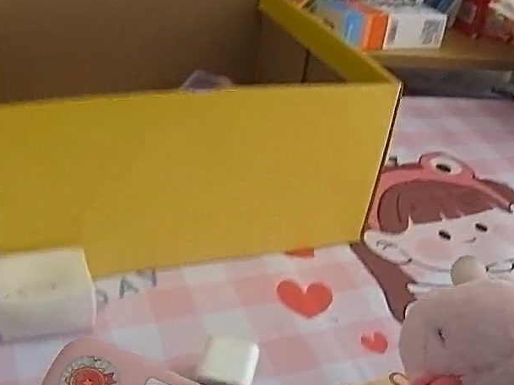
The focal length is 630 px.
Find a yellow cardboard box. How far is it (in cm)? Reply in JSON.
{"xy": [99, 156], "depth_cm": 31.5}
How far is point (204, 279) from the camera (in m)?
0.38
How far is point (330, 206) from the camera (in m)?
0.39
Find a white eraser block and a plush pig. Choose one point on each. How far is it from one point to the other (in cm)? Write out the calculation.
White eraser block: pixel (42, 290), depth: about 32.0 cm
Plush pig: pixel (488, 346), depth: about 18.9 cm
Gap in the image plane: about 17.4 cm
Depth gap = 32.0 - 18.9 = 13.1 cm
Straight-line distance = sqrt(gap in the image plane^2 + depth gap^2) = sqrt(17.4^2 + 13.1^2) = 21.8 cm
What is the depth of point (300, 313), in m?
0.36
